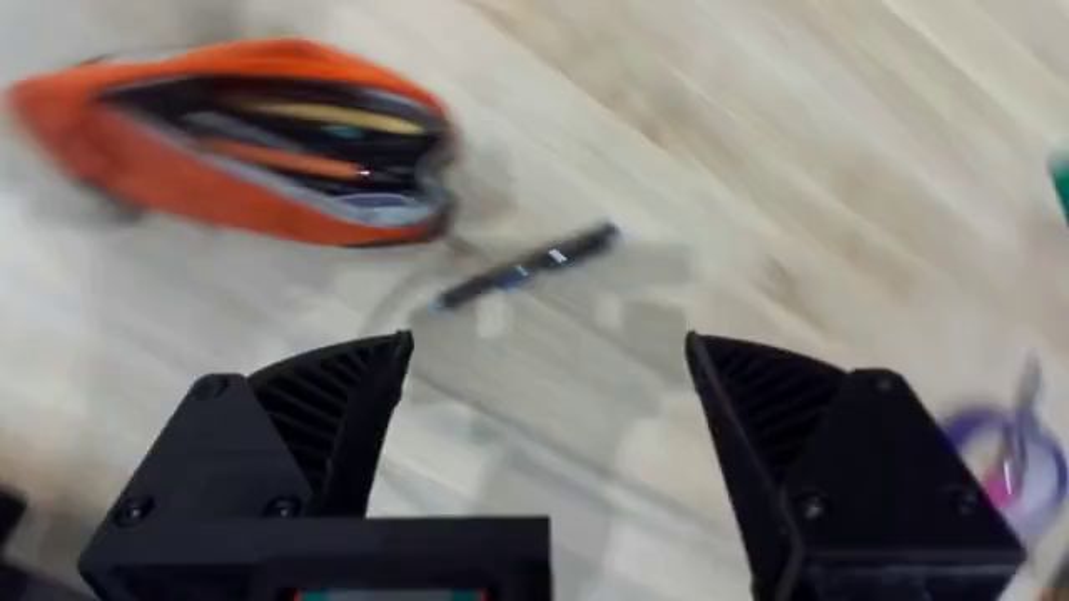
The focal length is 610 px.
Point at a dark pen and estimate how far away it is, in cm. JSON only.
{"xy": [558, 256], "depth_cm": 42.2}
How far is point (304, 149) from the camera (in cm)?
35.3
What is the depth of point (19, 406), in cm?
38.0
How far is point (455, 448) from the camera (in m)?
0.428
